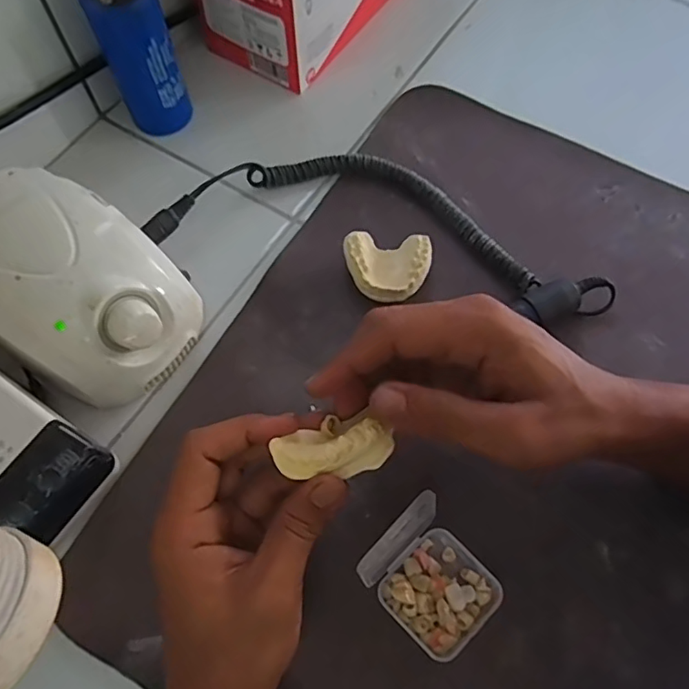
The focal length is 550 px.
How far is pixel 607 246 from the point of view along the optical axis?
0.412m

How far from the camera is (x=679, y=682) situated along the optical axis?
287 millimetres

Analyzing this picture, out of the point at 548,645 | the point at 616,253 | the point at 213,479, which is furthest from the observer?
the point at 616,253

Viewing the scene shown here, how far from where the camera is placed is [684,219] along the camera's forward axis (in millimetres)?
422

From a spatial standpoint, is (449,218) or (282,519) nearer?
(282,519)

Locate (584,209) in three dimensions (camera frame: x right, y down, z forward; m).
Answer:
(0.185, -0.103, 0.428)

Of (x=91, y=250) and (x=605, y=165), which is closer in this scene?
(x=91, y=250)

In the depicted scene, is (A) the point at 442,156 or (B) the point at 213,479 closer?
(B) the point at 213,479

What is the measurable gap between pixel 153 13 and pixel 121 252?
0.600 ft

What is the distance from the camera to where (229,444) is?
259mm

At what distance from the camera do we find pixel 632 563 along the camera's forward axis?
31.6 cm

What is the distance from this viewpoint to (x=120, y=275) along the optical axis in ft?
1.073

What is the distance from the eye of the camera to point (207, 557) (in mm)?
250

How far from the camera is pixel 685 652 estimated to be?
0.294 m

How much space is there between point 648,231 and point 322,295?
0.253 m

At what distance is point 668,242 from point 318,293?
266 mm

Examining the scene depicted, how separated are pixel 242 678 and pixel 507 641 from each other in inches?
6.42

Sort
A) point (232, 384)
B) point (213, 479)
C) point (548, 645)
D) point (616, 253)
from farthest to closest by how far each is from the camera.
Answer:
point (616, 253)
point (232, 384)
point (548, 645)
point (213, 479)

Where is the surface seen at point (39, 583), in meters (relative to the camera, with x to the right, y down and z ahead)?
(-0.100, 0.079, 0.175)

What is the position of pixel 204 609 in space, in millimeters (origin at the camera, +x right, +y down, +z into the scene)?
(-63, 121, 240)

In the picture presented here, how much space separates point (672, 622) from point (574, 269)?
23.9 cm

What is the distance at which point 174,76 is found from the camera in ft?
1.424

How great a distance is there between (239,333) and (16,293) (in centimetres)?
13.4
